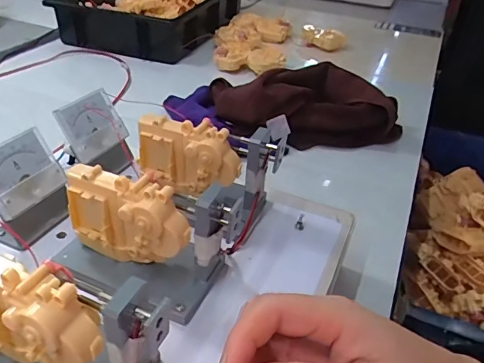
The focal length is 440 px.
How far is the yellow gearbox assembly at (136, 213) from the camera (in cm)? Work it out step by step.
Edges: (70, 218), (186, 218)
Actual span: about 8.6 cm
Span in the image = 186 - 70 = 116 px
Depth = focal length * actual span / span in the image = 440 * 8.6 / 116 = 32.6 cm
